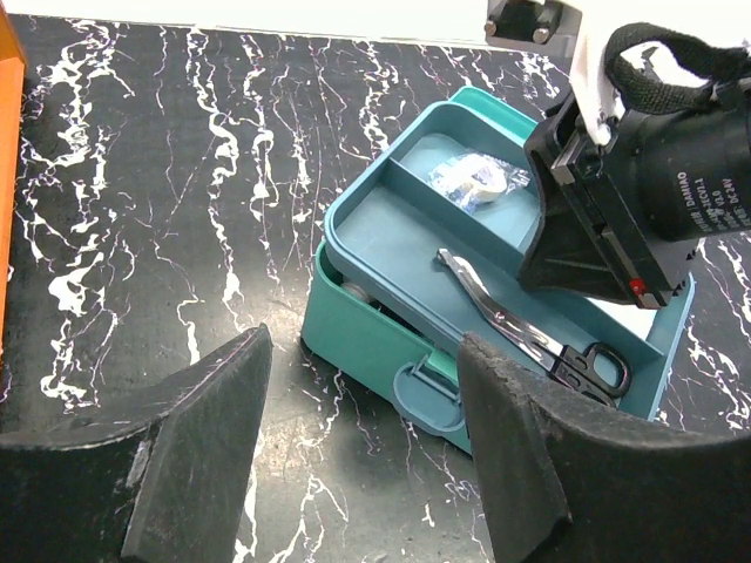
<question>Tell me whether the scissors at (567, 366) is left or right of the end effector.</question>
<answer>Right.</answer>
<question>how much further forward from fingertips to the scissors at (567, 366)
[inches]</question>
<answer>2.4 in.</answer>
